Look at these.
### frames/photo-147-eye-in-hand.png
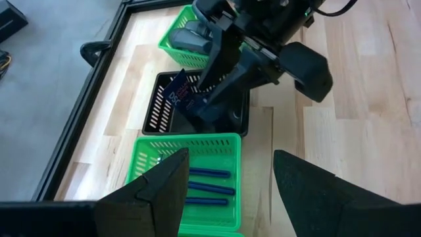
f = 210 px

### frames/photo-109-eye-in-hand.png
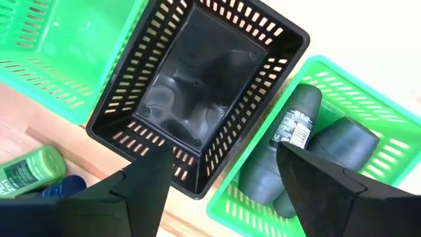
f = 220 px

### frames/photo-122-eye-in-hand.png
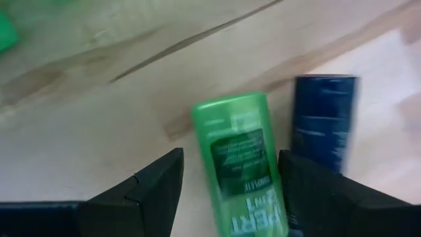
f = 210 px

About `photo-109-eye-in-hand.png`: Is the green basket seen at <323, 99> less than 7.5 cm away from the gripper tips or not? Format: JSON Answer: {"estimate": false}
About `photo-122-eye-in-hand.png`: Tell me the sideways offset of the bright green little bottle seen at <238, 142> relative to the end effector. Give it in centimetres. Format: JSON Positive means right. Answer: {"right_cm": 0.2}
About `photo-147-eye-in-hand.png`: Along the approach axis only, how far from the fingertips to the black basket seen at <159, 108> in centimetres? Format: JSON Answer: {"estimate_cm": 23.7}
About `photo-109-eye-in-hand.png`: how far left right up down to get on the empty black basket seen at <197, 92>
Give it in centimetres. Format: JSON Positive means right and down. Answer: {"right_cm": -2.2, "down_cm": -0.4}
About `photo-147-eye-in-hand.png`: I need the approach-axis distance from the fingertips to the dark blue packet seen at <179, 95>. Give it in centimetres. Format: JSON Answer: {"estimate_cm": 19.2}
